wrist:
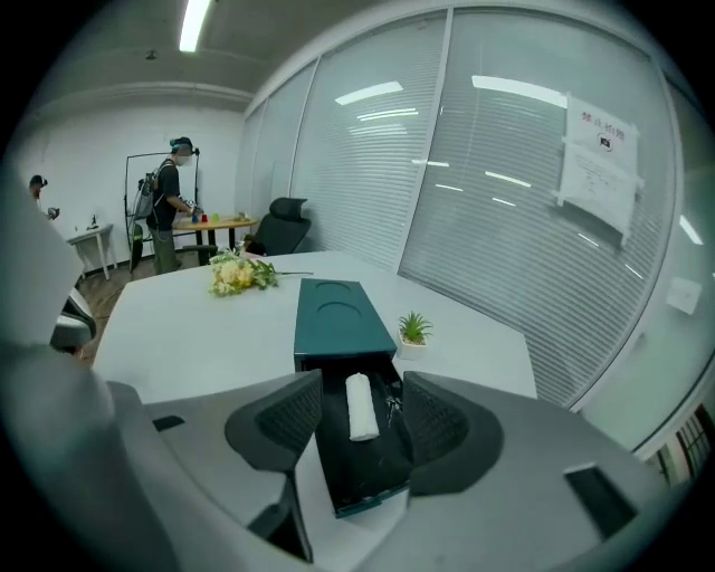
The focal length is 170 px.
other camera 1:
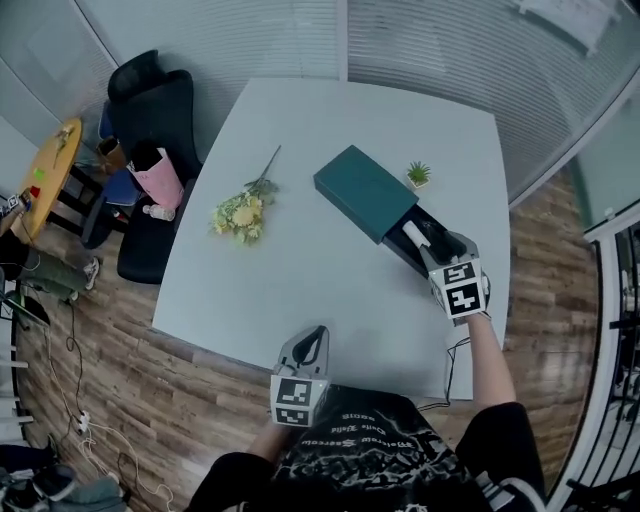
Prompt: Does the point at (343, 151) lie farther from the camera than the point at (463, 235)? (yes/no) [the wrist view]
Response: yes

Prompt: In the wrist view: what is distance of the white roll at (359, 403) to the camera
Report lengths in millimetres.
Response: 192mm

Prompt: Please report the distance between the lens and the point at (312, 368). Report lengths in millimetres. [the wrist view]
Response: 222mm

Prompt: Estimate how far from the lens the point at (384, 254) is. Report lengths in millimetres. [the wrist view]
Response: 853mm

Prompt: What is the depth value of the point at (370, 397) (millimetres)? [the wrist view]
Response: 202mm

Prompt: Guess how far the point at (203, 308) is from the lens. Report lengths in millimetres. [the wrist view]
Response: 324mm

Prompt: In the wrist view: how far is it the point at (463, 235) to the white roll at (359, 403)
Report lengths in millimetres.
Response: 698mm

